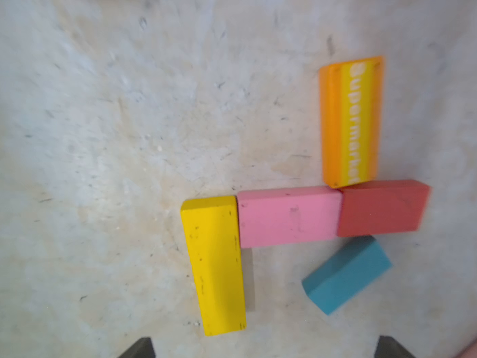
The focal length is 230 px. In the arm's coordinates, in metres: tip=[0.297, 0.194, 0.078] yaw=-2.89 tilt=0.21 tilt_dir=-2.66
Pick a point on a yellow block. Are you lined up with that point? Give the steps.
Yellow block: at (216, 265)
Spot straight below the gripper: (250, 250)
Gap right in the image: about -0.021 m
Gap up in the image: about 0.001 m
Image right, in the arm's axes = (cos(yaw), sin(yaw)) = (cos(-2.89), sin(-2.89)) = (-0.969, -0.249)
Image up, in the arm's axes = (-sin(yaw), cos(yaw)) = (0.249, -0.969)
Move = gap right * image right + gap up * image up = -0.021 * (-0.969, -0.249) + 0.001 * (0.249, -0.969) = (0.021, 0.004) m
Goal = tip + move = (0.297, 0.194) + (0.021, 0.004) = (0.318, 0.198) m
Distance to move = sqrt(0.021^2 + 0.004^2) = 0.021 m
Lined up (within 0.02 m)? 0.021 >= 0.02, so no
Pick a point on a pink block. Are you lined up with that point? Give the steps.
Pink block: at (288, 216)
Spot straight below the gripper: (250, 250)
Gap right in the image: about 0.021 m
Gap up in the image: about 0.029 m
Image right, in the arm's axes = (cos(yaw), sin(yaw)) = (cos(-2.89), sin(-2.89)) = (-0.969, -0.249)
Image up, in the arm's axes = (-sin(yaw), cos(yaw)) = (0.249, -0.969)
Move = gap right * image right + gap up * image up = 0.021 * (-0.969, -0.249) + 0.029 * (0.249, -0.969) = (-0.013, -0.033) m
Goal = tip + move = (0.297, 0.194) + (-0.013, -0.033) = (0.284, 0.161) m
Distance to move = sqrt((-0.013)^2 + (-0.033)^2) = 0.035 m
Lined up (within 0.02 m)? 0.035 >= 0.02, so no
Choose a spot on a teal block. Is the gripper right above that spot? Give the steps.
Teal block: at (346, 274)
Spot straight below the gripper: (250, 250)
Gap right in the image: about 0.064 m
Gap up in the image: about -0.016 m
Image right, in the arm's axes = (cos(yaw), sin(yaw)) = (cos(-2.89), sin(-2.89)) = (-0.969, -0.249)
Image up, in the arm's axes = (-sin(yaw), cos(yaw)) = (0.249, -0.969)
Move = gap right * image right + gap up * image up = 0.064 * (-0.969, -0.249) + (-0.016) * (0.249, -0.969) = (-0.066, 0.000) m
Goal = tip + move = (0.297, 0.194) + (-0.066, 0.000) = (0.231, 0.194) m
Distance to move = sqrt((-0.066)^2 + 0.000^2) = 0.066 m
Lined up (within 0.02 m)? 0.066 >= 0.02, so no
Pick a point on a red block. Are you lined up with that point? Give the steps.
Red block: at (383, 208)
Spot straight below the gripper: (250, 250)
Gap right in the image: about 0.080 m
Gap up in the image: about 0.029 m
Image right, in the arm's axes = (cos(yaw), sin(yaw)) = (cos(-2.89), sin(-2.89)) = (-0.969, -0.249)
Image up, in the arm's axes = (-sin(yaw), cos(yaw)) = (0.249, -0.969)
Move = gap right * image right + gap up * image up = 0.080 * (-0.969, -0.249) + 0.029 * (0.249, -0.969) = (-0.070, -0.048) m
Goal = tip + move = (0.297, 0.194) + (-0.070, -0.048) = (0.227, 0.146) m
Distance to move = sqrt((-0.070)^2 + (-0.048)^2) = 0.085 m
Lined up (within 0.02 m)? 0.085 >= 0.02, so no
